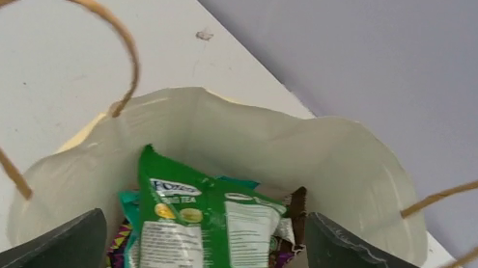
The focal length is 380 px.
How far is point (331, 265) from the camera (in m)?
0.117
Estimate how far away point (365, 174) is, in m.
0.267
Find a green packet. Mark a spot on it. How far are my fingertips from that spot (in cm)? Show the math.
Where the fingertips would meet: pixel (204, 221), depth ≈ 14.9 cm
Green packet: pixel (208, 227), depth ≈ 28.3 cm
Forward = object depth - fingertip depth = 28.3 - 14.9 = 13.4 cm
Right of the fingertips ≈ -0.3 cm
Down from the fingertips ≈ 1.9 cm
Distance = √(forward² + right² + down²) = √(13.4² + (-0.3)² + 1.9²) = 13.5 cm
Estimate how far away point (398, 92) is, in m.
0.506
